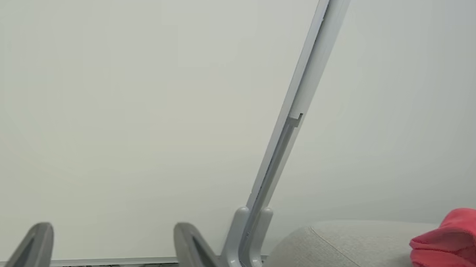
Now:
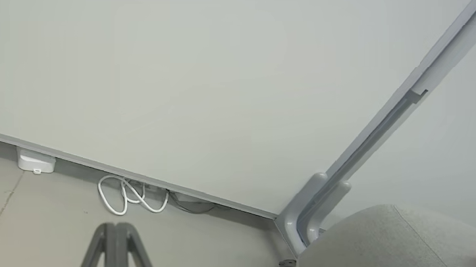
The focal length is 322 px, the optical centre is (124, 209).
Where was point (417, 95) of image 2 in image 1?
[295, 119]
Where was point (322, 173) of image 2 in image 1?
[244, 207]
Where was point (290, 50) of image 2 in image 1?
[173, 114]
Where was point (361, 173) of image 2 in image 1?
[277, 197]
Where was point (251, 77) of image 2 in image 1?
[147, 145]
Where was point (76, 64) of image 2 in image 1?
out of view
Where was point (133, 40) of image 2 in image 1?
[26, 142]
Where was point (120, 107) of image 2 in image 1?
[34, 204]
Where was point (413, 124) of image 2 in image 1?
[302, 144]
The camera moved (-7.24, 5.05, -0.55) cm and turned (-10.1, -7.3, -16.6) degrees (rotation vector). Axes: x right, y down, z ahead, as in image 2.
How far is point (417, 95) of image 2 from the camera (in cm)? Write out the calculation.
Match in image 1: (295, 119)
Lens distortion: too large to triangulate
Estimated depth ≈ 69.1 cm
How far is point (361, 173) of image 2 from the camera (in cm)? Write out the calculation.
Match in image 1: (277, 197)
Lens distortion: too large to triangulate
Estimated depth ≈ 83.1 cm
